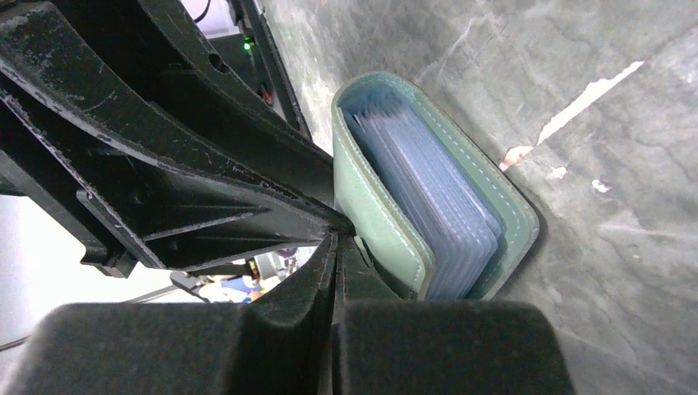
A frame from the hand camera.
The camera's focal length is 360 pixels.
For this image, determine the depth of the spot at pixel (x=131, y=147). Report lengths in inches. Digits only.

4.0

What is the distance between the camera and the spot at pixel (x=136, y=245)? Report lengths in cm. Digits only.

13.7

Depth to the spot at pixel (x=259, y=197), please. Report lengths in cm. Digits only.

12.8

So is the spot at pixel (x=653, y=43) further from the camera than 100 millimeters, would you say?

no

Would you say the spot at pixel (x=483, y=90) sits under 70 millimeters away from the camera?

no

